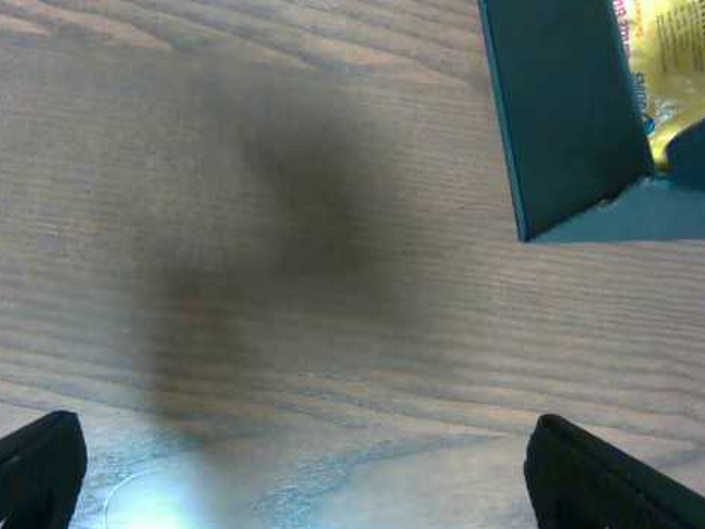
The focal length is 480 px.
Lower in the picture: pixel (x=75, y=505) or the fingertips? In the picture, pixel (x=75, y=505) appears lower than the fingertips.
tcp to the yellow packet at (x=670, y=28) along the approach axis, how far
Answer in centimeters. 14.7 centimeters more.
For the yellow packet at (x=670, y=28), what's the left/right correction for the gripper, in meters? I'd say 0.150 meters right.
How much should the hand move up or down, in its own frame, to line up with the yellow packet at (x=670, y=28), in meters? Shift 0.074 meters up.
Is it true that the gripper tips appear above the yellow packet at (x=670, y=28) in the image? No.
